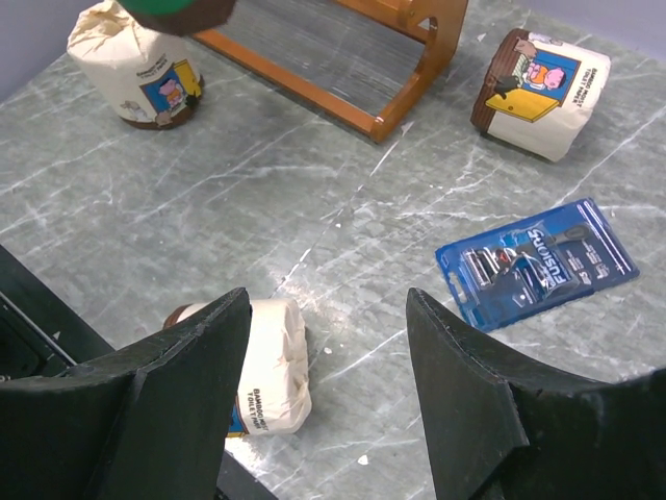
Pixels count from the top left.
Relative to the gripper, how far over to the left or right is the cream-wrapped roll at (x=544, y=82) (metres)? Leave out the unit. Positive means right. +0.212
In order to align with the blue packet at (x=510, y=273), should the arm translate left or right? right
